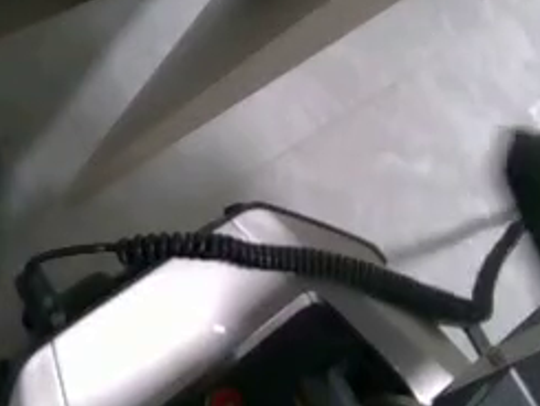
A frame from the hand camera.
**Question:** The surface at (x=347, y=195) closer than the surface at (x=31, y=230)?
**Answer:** No.

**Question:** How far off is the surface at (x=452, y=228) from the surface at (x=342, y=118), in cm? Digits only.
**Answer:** 23.1

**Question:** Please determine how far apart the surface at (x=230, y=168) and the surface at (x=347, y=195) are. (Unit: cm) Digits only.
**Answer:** 16.8

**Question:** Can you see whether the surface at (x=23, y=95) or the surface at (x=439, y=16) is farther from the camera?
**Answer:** surface at (x=439, y=16)

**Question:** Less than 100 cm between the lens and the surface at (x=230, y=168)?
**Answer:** Yes.

